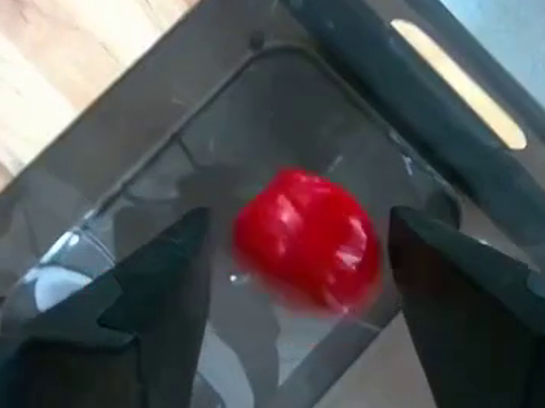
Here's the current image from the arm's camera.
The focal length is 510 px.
1.5 cm: is the red tomato wider than that? Return a boolean. -> True
Camera distance of the red tomato? Tell me briefly. -> About 9.7 cm.
